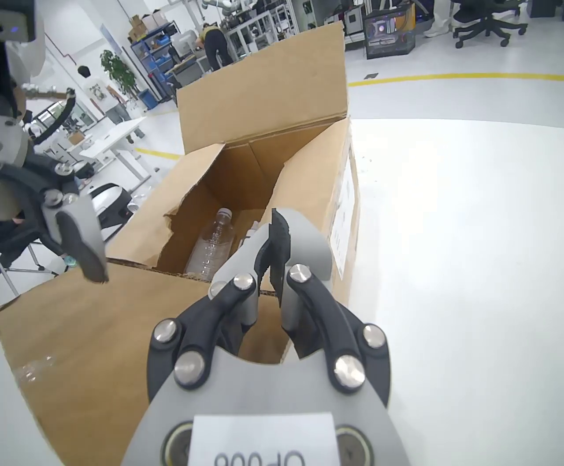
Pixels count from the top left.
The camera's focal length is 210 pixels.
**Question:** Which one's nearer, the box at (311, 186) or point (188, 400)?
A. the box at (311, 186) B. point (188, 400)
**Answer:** B

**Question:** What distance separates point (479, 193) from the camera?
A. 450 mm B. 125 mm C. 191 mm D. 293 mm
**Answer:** D

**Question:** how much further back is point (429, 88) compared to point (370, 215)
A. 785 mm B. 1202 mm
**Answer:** B

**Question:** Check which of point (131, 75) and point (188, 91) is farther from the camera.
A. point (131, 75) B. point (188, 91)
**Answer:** A

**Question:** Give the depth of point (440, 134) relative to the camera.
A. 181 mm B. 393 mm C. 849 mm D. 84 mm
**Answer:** B

